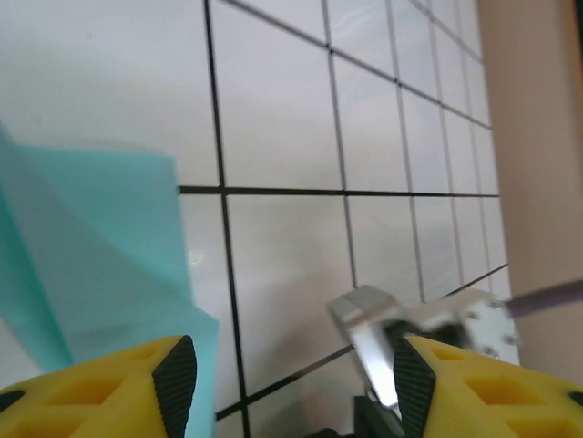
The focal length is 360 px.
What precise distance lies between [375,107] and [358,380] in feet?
0.666

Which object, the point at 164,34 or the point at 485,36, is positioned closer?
the point at 164,34

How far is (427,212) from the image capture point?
338 mm

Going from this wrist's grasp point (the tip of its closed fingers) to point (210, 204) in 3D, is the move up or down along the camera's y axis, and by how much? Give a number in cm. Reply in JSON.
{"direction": "up", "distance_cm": 4.2}

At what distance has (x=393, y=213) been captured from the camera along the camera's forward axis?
0.291m

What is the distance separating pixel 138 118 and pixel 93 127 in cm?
1.8

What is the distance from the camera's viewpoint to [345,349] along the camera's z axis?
0.748ft

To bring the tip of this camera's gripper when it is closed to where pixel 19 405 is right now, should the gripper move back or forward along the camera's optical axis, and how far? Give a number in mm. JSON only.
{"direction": "back", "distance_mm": 33}

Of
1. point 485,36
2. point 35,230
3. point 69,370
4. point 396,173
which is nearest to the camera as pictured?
point 69,370

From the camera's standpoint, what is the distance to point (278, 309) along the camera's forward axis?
0.624 ft

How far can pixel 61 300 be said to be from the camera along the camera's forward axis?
12.0 centimetres

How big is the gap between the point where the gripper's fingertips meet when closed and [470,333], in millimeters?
71

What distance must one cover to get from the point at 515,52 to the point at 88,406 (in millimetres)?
690

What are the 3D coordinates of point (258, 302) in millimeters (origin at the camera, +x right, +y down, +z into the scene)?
(-16, 41, 181)

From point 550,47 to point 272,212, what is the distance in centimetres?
57.3

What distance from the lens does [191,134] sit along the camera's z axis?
16.2 cm

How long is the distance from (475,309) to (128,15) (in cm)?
17.6

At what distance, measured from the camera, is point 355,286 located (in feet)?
0.796

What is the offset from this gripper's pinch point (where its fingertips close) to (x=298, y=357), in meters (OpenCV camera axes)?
(0.003, 0.040, 0.104)

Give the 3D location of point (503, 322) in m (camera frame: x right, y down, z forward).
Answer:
(0.077, 0.036, 0.129)

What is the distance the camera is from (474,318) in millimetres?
126

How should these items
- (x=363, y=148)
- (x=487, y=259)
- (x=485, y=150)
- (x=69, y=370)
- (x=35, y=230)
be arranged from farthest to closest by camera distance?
(x=485, y=150)
(x=487, y=259)
(x=363, y=148)
(x=35, y=230)
(x=69, y=370)

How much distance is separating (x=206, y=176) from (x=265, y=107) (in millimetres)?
58

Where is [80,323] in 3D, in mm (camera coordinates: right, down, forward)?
(-72, 35, 123)

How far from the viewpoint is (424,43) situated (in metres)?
0.376

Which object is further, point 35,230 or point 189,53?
point 189,53

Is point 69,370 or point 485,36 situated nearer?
point 69,370
